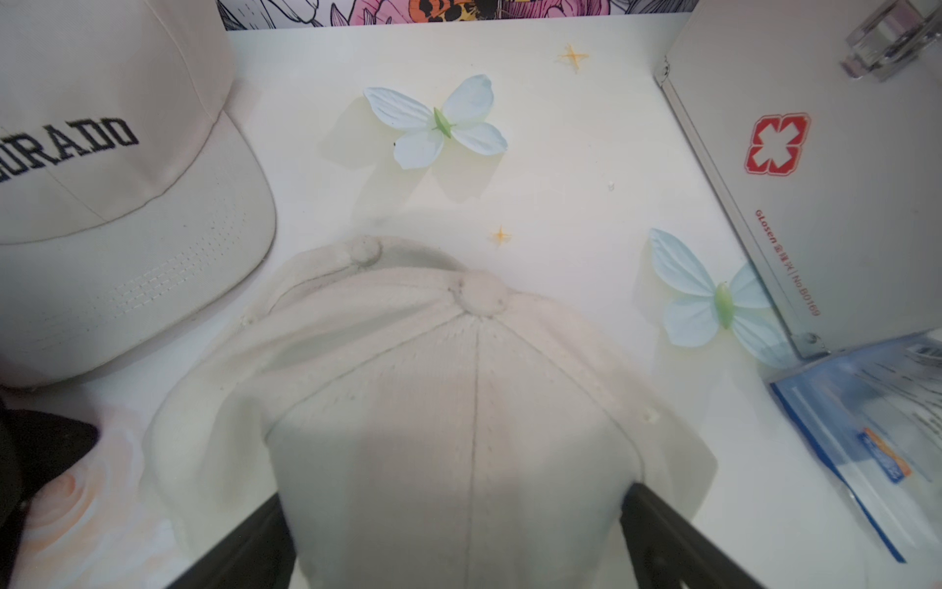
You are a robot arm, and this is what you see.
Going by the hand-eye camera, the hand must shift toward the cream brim up.
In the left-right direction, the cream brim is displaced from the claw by 206 millimetres left.
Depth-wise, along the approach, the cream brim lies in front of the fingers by 107 millimetres.
